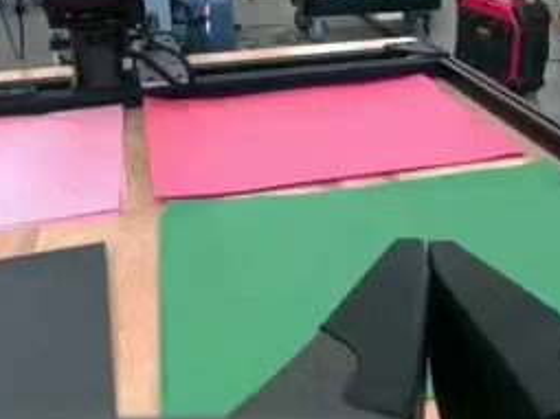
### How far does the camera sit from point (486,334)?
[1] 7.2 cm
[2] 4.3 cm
1

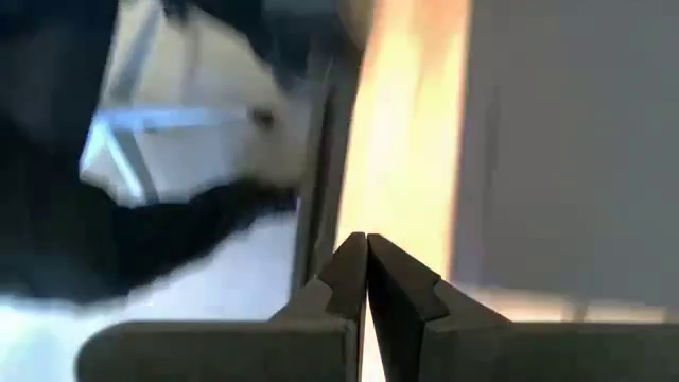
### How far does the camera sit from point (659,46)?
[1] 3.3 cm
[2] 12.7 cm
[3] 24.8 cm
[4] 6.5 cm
2

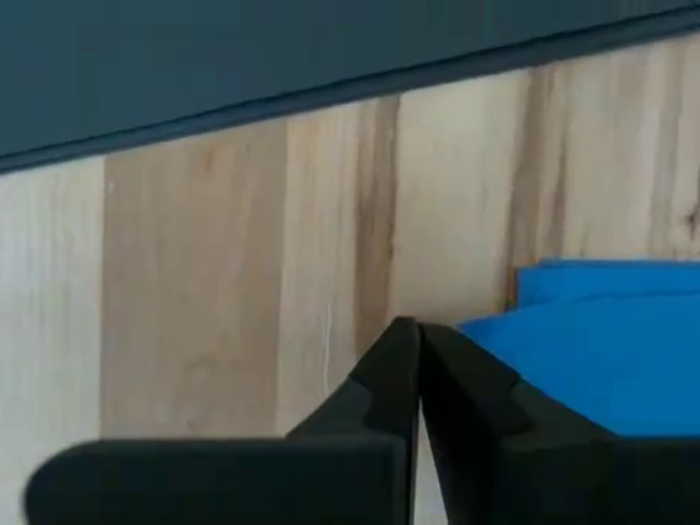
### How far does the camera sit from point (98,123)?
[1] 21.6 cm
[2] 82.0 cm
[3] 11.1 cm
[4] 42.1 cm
3

